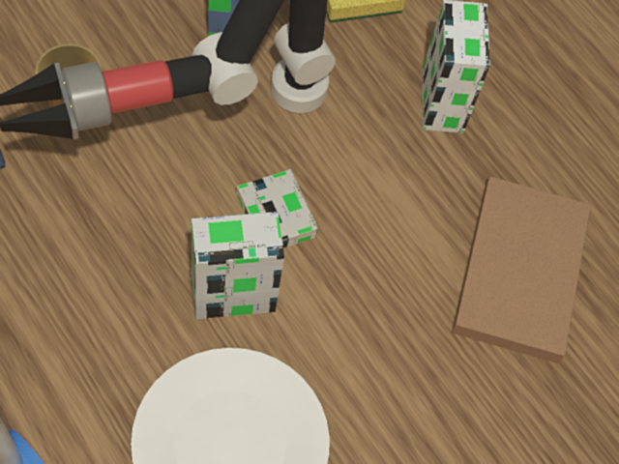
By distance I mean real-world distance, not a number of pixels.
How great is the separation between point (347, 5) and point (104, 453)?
709mm

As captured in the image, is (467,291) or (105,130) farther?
(105,130)

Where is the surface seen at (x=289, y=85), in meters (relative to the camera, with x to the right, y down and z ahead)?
(-0.027, -0.197, 1.527)

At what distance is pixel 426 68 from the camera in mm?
1567

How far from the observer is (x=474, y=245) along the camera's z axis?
1448 millimetres

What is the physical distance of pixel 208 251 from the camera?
126.3 centimetres

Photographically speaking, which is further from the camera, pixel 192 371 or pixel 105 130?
pixel 105 130

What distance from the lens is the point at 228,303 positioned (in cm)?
136.5

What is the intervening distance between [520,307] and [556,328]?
50 mm

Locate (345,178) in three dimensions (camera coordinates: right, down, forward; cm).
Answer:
(4.8, -7.1, 150.9)

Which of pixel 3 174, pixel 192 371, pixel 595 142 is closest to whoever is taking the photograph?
pixel 192 371

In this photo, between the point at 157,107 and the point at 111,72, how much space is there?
216 millimetres

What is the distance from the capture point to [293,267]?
1441mm

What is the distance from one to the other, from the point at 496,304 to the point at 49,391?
0.553m

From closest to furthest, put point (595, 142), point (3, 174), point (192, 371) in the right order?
point (192, 371) → point (3, 174) → point (595, 142)

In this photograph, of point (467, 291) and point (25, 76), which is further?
point (25, 76)

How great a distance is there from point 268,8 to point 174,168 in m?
0.294

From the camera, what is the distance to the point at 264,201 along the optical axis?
1.451m

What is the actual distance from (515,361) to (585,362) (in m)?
0.090

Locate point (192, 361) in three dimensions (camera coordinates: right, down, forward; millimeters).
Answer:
(-139, 154, 1351)

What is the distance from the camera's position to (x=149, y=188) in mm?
1475

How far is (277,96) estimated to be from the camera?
1.537 meters

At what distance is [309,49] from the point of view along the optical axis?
4.746ft
